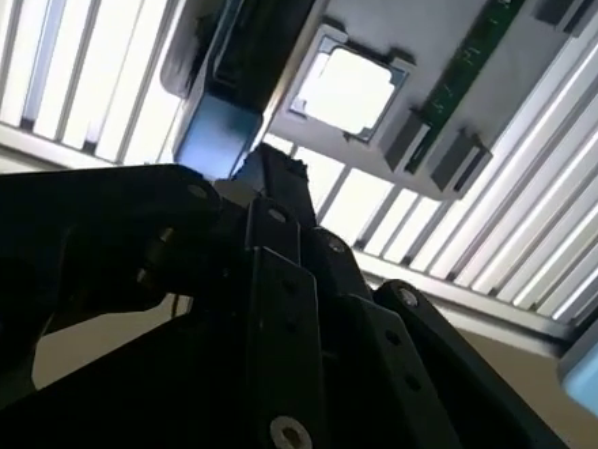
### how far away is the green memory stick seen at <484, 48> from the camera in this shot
It's roughly 29.1 centimetres from the lens.

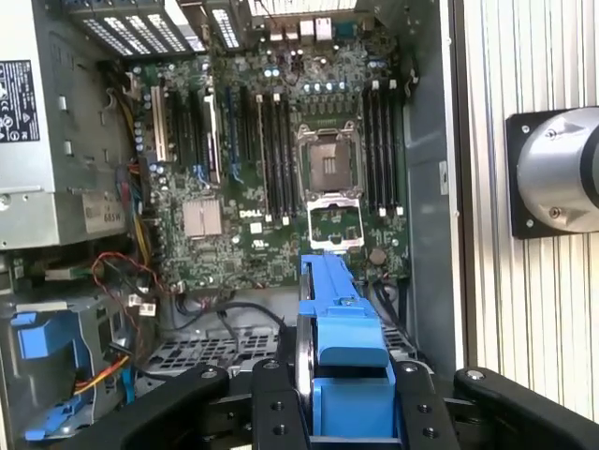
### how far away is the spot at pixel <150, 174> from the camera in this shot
It's roughly 44.6 centimetres from the lens.

